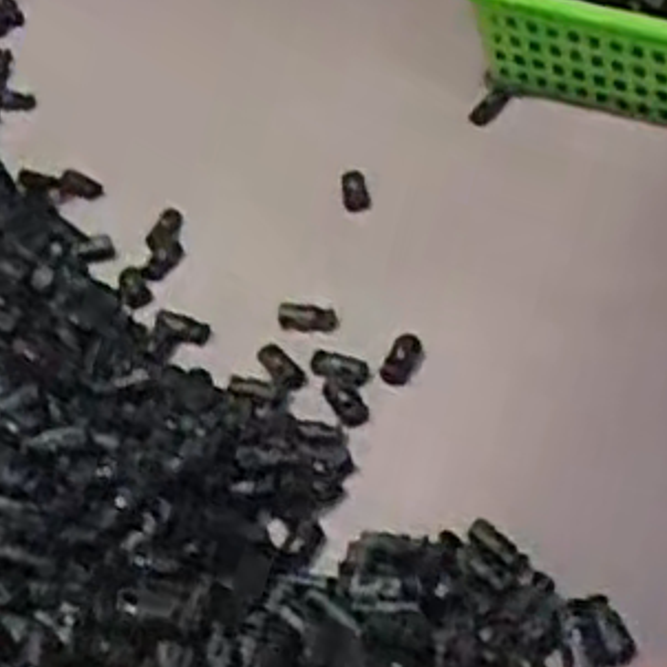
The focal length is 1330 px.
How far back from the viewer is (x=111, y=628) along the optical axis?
472 mm

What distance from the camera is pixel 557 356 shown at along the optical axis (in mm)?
658

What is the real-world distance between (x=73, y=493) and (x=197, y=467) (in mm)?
52

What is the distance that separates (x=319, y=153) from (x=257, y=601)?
1.603ft

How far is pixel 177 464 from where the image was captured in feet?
1.787

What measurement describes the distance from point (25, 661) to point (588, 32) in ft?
1.486

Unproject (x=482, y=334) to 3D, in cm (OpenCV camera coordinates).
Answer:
(7.3, 0.1, 65.0)

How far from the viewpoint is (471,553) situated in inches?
19.94

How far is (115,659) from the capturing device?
1.515 feet

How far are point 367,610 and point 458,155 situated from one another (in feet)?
1.227

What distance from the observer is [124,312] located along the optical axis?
2.168ft

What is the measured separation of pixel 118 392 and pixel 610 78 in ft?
1.122

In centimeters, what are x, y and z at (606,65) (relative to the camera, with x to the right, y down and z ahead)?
(15.1, -14.9, 74.1)

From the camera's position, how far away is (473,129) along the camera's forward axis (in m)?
0.773

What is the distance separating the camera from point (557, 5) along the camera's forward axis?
2.363 ft

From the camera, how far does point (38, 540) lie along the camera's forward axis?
50.7 cm

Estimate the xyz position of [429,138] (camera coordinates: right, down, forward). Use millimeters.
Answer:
(58, -118, 811)

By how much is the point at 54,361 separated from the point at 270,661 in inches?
8.37
